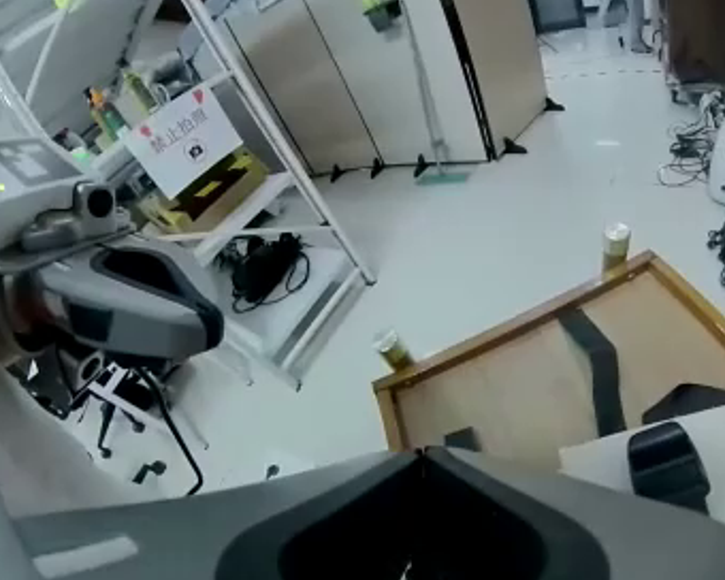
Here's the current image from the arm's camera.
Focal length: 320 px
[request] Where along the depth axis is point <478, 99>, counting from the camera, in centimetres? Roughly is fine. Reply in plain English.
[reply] Point <478, 99> is at a depth of 152 cm.
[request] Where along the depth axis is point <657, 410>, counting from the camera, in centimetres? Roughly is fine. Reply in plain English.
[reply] Point <657, 410> is at a depth of 15 cm.
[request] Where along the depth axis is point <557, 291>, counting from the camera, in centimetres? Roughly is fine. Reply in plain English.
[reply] Point <557, 291> is at a depth of 98 cm.
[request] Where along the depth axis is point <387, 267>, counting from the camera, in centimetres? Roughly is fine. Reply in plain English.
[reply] Point <387, 267> is at a depth of 153 cm.
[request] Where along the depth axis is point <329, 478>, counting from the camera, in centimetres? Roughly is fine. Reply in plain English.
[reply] Point <329, 478> is at a depth of 8 cm.
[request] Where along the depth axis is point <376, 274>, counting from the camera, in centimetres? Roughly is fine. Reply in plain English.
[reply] Point <376, 274> is at a depth of 154 cm.
